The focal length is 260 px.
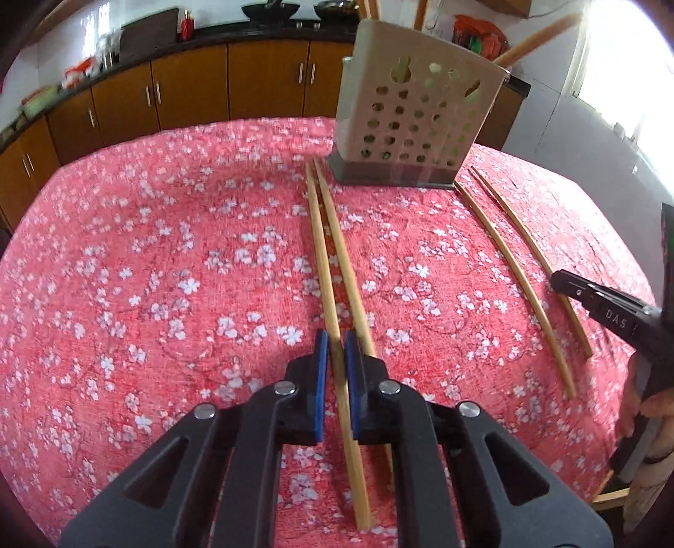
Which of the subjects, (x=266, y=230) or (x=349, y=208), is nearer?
(x=266, y=230)

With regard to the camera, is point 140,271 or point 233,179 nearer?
point 140,271

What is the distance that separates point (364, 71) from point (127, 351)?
22.4 centimetres

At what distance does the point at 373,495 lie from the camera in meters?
0.083

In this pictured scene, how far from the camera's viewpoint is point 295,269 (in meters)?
0.152

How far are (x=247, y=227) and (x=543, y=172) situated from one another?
604 mm

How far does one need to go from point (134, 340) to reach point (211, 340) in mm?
49

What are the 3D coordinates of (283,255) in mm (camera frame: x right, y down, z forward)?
(-32, -12, 157)

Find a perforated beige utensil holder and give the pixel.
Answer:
(417,122)

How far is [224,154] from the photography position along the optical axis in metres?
0.224

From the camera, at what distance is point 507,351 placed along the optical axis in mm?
135

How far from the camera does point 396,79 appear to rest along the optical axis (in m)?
0.139

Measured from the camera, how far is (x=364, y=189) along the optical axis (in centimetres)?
21.3

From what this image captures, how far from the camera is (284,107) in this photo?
1064 mm

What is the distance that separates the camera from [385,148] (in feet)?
0.626

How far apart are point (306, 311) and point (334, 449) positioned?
7.2cm

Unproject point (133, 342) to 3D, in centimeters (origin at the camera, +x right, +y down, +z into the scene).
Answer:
(-11.2, 3.7, 10.7)

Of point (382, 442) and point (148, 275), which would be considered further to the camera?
point (148, 275)
